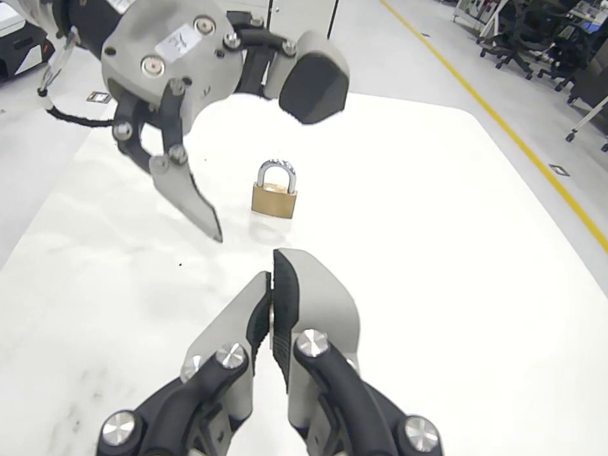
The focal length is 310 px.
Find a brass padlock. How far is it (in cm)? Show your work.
Pixel: (271, 199)
Endpoints: (255, 184), (296, 191)
Span in the image = sqrt((296 - 255)^2 + (191 - 184)^2) = 42 px
Real span: about 4.0 cm
Distance = focal length * real span / span in the image = 310 * 4.0 / 42 = 29.5 cm
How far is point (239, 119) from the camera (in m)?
0.446
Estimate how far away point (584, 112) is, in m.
2.955
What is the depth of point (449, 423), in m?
0.214
